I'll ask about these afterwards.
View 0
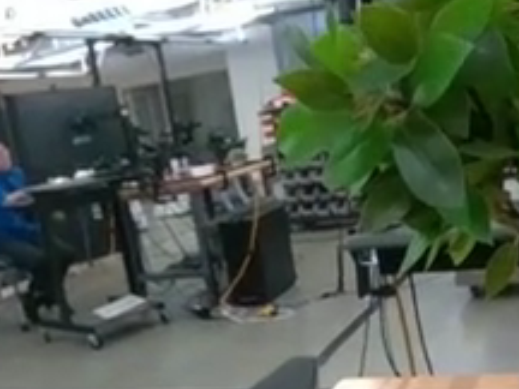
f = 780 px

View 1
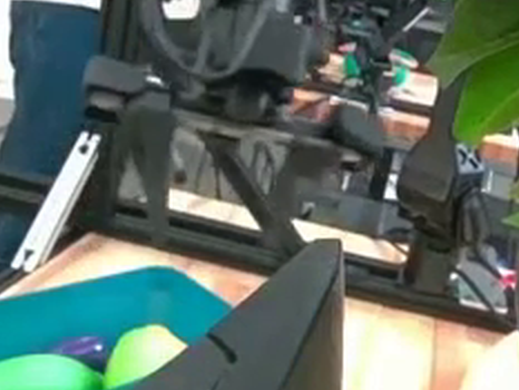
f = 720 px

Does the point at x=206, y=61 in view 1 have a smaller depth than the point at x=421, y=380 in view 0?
Yes

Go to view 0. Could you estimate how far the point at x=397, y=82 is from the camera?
Approx. 301 mm

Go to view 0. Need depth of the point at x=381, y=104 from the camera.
Approx. 300 mm

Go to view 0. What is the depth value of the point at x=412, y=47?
Approx. 295 mm

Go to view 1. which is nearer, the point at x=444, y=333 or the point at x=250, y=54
The point at x=250, y=54

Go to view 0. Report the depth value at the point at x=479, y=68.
Approx. 284 mm

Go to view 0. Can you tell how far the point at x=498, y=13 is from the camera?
Approx. 296 mm

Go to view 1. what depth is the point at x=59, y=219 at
Approx. 745 mm

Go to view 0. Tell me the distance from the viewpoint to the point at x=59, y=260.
Approx. 5117 mm

